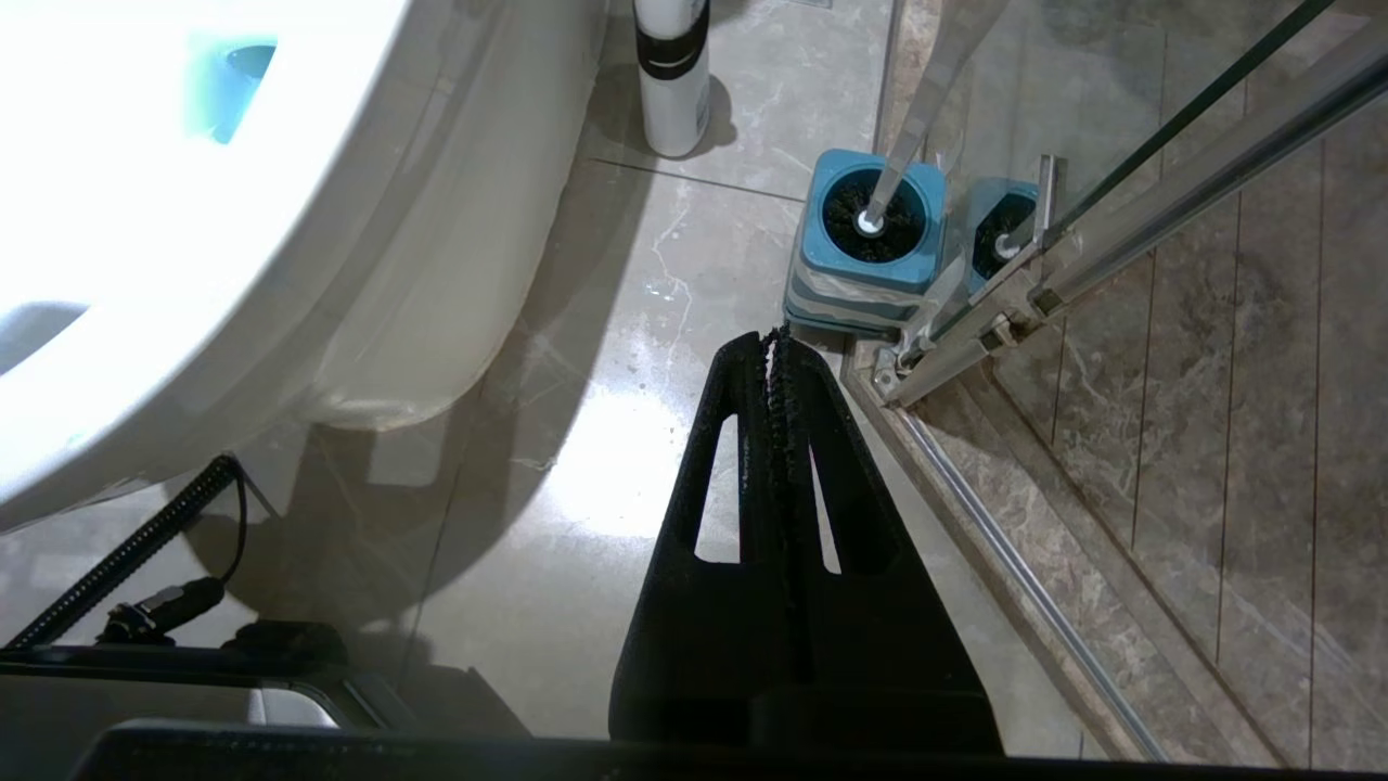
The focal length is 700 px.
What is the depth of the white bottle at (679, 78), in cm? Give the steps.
Physical span ≈ 6.0 cm
Endpoints: (640, 78), (708, 78)
Span in pixels = 708 − 640 = 68 px
Distance = focal length × physical span ÷ span in pixels = 700 × 6.0 ÷ 68 = 61.8 cm
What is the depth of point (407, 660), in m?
0.610
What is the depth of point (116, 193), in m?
0.441
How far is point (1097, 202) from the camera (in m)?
0.303
